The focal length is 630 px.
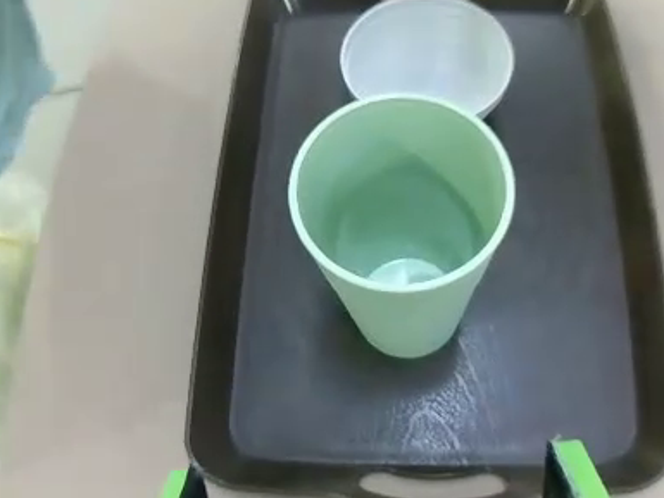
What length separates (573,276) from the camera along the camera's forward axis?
14.98 inches

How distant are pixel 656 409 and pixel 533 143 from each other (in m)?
0.201

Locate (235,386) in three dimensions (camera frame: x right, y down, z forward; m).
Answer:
(-0.060, 0.086, 0.379)

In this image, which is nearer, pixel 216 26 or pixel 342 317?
pixel 342 317

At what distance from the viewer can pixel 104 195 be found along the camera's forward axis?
0.450m

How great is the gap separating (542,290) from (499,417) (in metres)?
0.086

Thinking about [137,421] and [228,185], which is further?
[228,185]

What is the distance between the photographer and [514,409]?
1.155ft

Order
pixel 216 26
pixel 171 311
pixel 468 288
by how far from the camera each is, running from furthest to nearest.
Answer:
pixel 216 26
pixel 171 311
pixel 468 288

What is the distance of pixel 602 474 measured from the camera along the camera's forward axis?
12.66 inches

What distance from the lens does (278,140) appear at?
1.462 feet

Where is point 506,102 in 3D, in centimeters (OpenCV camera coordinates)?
(12.7, -10.8, 43.8)

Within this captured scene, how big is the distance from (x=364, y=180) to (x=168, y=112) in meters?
0.238

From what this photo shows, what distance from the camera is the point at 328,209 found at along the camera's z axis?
29.6 centimetres

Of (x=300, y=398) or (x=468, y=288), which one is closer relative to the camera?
(x=468, y=288)

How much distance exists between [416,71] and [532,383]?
0.241 meters

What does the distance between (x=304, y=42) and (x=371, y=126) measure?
0.814ft

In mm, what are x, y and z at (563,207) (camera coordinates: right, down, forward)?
(155, -28, 401)

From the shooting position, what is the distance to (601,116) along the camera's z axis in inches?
16.75

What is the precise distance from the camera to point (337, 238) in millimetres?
323

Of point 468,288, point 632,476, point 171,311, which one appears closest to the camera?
point 468,288

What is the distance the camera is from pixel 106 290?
0.418 metres

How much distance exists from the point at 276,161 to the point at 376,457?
21.4 centimetres
